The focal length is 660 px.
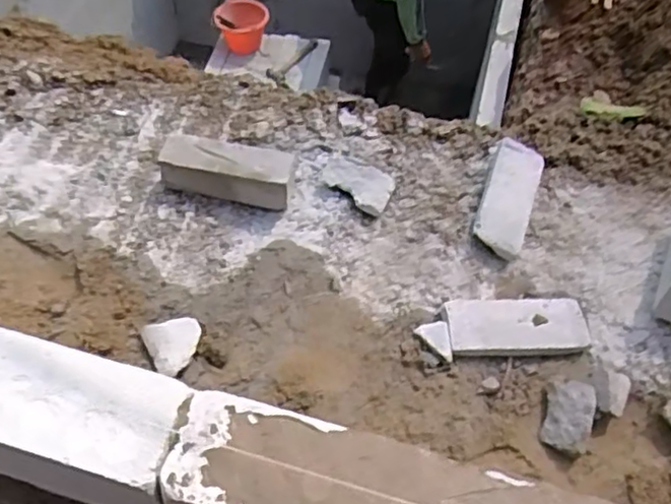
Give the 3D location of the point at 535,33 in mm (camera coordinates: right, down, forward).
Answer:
(493, -539, 1642)

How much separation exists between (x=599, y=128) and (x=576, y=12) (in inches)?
17.69

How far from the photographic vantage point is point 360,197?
97.4 cm

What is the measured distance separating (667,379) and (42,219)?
865mm

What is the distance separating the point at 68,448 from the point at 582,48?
1375 millimetres

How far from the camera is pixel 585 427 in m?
0.790

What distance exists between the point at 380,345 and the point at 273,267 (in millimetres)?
182

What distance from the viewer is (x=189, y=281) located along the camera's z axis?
35.30 inches

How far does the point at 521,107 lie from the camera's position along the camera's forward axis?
1.543 m

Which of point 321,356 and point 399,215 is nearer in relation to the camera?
point 321,356

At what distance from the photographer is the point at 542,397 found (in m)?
0.837

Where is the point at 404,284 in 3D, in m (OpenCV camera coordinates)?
(0.095, 0.044, 0.917)

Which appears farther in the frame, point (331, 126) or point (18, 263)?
point (331, 126)

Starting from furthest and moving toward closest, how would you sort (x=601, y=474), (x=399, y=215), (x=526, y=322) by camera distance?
(x=399, y=215) → (x=526, y=322) → (x=601, y=474)

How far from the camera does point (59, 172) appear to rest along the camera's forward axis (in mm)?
991

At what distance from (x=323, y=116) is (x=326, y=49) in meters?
1.616

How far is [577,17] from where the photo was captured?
60.37 inches

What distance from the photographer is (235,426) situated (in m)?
0.564

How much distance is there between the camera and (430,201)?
981mm

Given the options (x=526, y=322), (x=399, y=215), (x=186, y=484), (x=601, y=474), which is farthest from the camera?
(x=399, y=215)

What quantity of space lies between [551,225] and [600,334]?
18.5cm

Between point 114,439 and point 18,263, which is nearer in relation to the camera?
point 114,439

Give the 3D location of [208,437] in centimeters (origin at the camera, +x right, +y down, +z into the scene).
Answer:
(-10.7, 15.6, 55.9)
